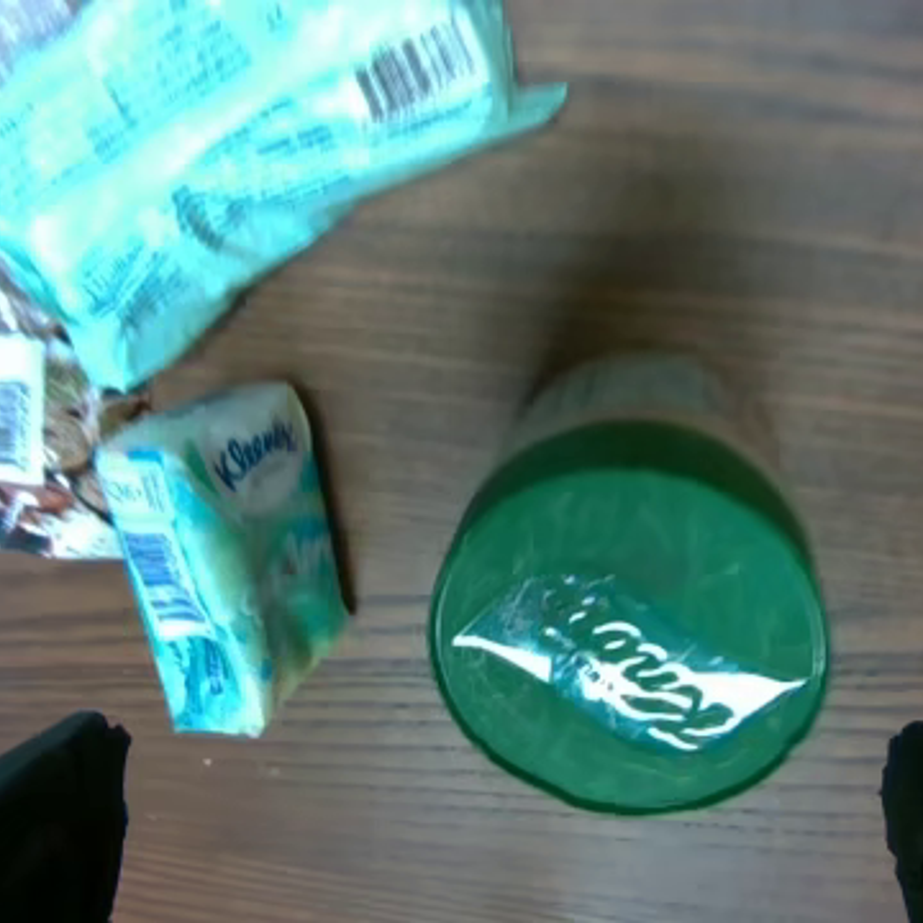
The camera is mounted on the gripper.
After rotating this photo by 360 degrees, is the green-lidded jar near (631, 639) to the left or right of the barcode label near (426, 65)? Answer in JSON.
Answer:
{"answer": "right"}
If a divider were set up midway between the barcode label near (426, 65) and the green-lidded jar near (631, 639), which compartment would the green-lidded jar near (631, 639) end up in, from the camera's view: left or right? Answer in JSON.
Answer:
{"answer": "right"}
